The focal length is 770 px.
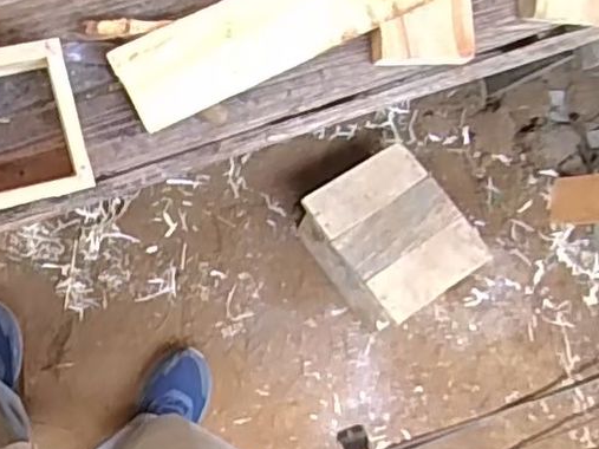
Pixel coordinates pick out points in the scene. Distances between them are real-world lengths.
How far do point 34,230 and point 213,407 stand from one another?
441 millimetres

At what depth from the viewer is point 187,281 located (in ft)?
4.574

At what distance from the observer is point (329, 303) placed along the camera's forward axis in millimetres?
1423

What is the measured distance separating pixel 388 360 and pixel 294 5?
77.8 centimetres

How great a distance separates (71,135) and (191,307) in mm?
678

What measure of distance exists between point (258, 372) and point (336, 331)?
0.521 feet

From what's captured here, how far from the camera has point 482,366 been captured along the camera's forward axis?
1.485 meters

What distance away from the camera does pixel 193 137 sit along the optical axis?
0.836 metres

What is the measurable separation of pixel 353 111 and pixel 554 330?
878mm

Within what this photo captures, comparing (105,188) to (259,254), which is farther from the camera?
(259,254)

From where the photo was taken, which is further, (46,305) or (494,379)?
(494,379)

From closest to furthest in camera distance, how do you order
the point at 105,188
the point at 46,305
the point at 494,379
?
1. the point at 105,188
2. the point at 46,305
3. the point at 494,379

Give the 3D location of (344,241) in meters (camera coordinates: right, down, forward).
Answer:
(0.072, 0.028, 1.358)

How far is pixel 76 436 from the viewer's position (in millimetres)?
1278

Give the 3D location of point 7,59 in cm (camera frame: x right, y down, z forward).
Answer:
(-28.4, -16.0, 71.7)

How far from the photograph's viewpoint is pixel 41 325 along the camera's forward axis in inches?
51.41

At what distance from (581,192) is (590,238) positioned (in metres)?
0.129

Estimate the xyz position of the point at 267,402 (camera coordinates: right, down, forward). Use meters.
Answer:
(-0.061, 0.312, 1.382)

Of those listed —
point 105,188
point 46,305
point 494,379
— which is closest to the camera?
point 105,188

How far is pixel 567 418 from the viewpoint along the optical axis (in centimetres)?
163.6

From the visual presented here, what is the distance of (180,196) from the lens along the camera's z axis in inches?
55.95

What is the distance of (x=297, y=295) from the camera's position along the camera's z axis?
55.91 inches
